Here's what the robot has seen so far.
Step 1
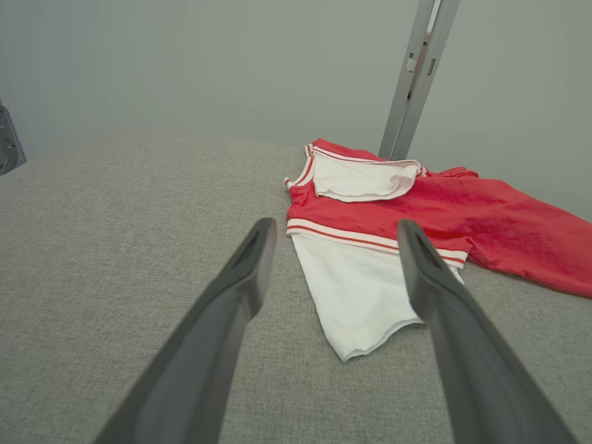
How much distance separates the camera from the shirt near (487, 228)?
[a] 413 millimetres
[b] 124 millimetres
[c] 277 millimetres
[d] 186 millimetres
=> [c] 277 millimetres
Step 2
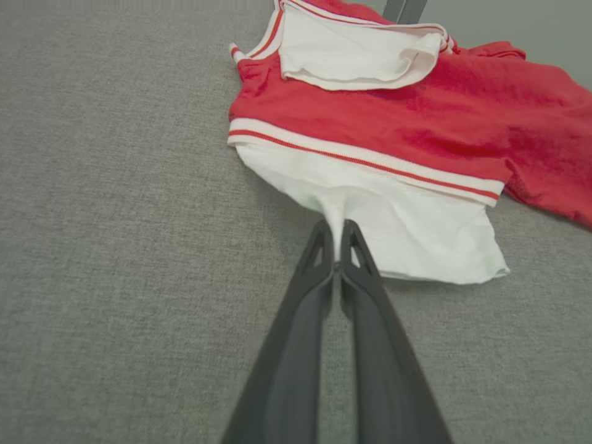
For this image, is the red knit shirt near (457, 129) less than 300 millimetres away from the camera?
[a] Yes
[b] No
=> [a] Yes
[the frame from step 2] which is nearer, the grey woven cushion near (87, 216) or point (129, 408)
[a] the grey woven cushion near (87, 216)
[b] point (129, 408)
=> [b] point (129, 408)
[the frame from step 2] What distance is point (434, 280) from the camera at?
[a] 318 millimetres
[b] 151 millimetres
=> [b] 151 millimetres
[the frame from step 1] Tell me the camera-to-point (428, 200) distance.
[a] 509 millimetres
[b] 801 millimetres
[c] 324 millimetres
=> [c] 324 millimetres
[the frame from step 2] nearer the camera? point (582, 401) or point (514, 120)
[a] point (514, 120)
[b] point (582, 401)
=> [b] point (582, 401)
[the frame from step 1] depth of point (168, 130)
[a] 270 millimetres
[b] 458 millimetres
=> [b] 458 millimetres
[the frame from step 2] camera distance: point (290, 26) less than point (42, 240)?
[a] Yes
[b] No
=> [b] No
